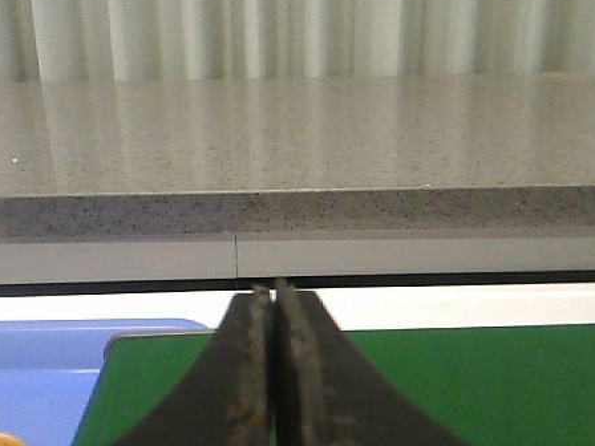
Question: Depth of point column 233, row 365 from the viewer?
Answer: The camera is 90 millimetres from point column 233, row 365.

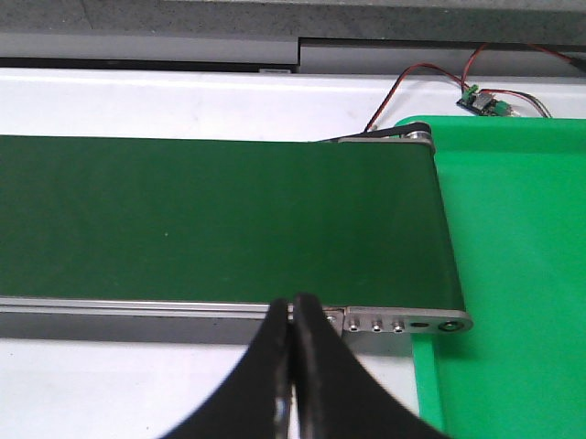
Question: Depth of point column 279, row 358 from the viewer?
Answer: The camera is 83 millimetres from point column 279, row 358.

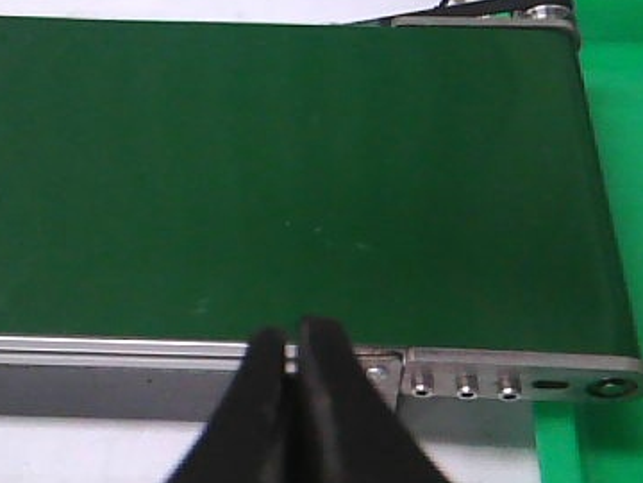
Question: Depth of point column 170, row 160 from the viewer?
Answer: The camera is 329 millimetres from point column 170, row 160.

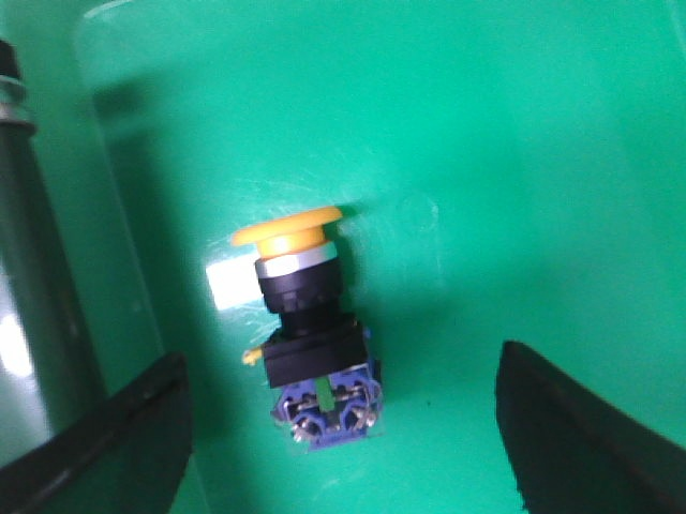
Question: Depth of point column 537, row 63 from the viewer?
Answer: The camera is 200 millimetres from point column 537, row 63.

